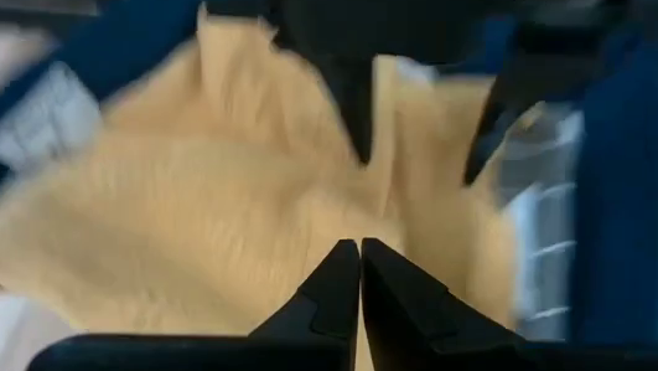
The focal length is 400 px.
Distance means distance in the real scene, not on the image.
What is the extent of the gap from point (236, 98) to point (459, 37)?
6.48 inches

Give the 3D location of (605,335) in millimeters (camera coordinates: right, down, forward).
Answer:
(114, 62, 169)

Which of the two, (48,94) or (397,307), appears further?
(48,94)

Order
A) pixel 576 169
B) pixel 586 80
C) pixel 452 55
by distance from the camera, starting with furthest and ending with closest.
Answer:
1. pixel 576 169
2. pixel 586 80
3. pixel 452 55

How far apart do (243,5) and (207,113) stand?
8.0cm

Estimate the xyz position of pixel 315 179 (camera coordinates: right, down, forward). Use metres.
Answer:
(-0.008, -0.003, 0.218)

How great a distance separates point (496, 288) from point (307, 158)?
117 millimetres

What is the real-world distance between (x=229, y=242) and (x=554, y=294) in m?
0.155

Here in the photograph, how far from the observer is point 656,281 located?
170 millimetres

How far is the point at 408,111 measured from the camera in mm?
259

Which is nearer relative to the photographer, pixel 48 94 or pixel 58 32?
pixel 48 94

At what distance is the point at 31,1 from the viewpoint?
45.2cm

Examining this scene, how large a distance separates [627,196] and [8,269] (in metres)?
0.292

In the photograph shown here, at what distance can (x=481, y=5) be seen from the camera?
3.72 inches

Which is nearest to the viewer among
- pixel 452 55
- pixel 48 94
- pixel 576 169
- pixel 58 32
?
pixel 452 55

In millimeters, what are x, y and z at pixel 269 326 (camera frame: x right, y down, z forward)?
(-9, 22, 61)

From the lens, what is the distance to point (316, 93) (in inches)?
9.61

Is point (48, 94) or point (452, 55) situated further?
point (48, 94)

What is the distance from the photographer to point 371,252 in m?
0.094

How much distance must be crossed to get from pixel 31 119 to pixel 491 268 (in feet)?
0.767

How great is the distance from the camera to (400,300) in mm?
70

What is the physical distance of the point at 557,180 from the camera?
23.4 cm

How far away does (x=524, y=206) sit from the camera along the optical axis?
0.220 metres
